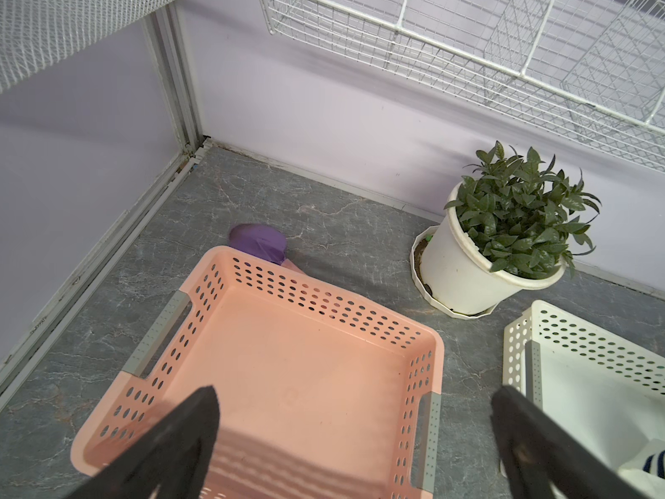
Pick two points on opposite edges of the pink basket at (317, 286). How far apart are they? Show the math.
Actual span: about 30.3 cm
Opposite edges: (132, 355), (438, 418)
Span in the image = sqrt((438 - 132)^2 + (418 - 355)^2) = 312 px
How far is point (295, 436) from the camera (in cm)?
32.3
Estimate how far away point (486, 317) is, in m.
0.466
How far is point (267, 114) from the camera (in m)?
0.504
